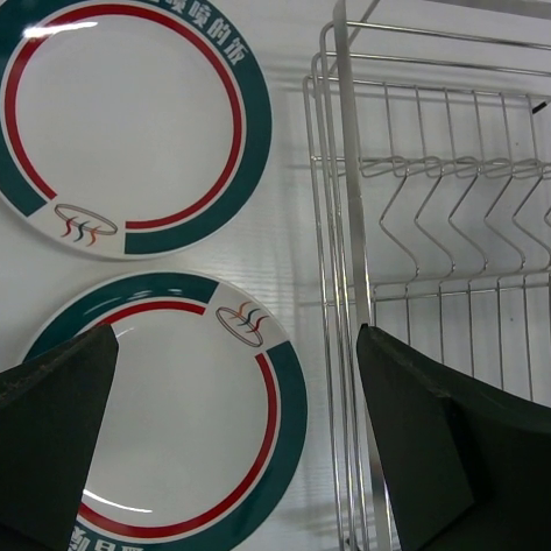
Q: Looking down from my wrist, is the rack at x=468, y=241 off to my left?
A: no
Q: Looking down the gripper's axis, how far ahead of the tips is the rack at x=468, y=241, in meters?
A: Roughly 0.198 meters.
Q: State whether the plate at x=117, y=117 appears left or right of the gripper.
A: Left, I think.
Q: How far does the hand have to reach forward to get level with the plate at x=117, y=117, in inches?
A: Around 8.2 inches to go.
